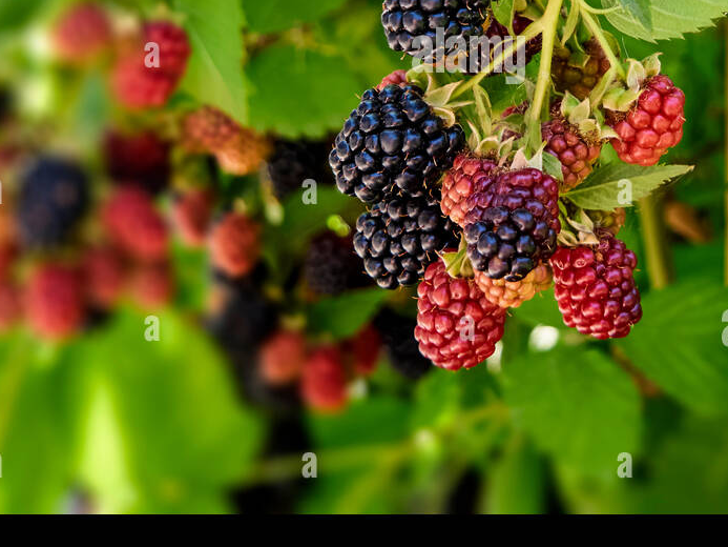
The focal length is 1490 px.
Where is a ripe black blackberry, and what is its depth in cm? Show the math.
Position in the image: (392, 144)
Edge pixels: (333, 171), (458, 125)
Apparent size = sqrt((458 - 333)^2 + (171 - 125)^2) = 133 px
Physical size: about 2.4 cm
Depth = focal length * physical size / apparent size = 1490 * 2.4 / 133 = 26.9 cm
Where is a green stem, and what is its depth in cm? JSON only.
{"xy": [549, 36], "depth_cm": 25.5}
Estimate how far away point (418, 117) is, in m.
0.265
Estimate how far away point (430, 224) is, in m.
0.274
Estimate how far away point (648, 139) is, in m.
0.266
